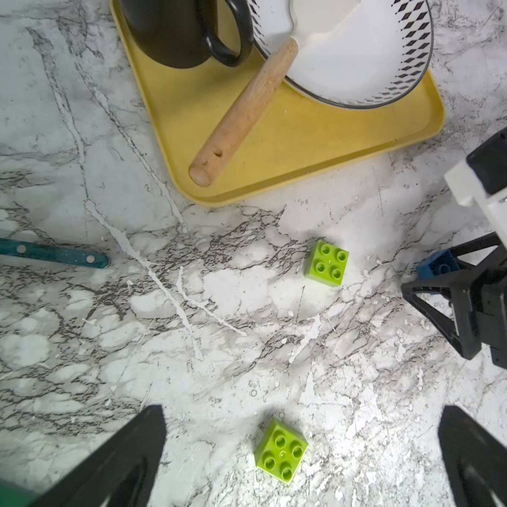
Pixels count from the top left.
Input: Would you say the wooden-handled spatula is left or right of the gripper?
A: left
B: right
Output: A
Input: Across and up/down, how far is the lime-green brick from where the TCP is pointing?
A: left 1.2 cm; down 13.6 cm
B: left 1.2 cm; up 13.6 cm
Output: A
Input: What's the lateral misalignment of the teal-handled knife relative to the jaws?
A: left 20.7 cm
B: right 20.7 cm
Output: A
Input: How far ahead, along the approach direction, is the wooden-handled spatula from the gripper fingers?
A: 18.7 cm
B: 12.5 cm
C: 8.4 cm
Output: B
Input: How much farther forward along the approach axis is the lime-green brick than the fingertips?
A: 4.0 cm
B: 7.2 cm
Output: B
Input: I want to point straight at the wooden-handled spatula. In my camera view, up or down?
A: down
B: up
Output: B
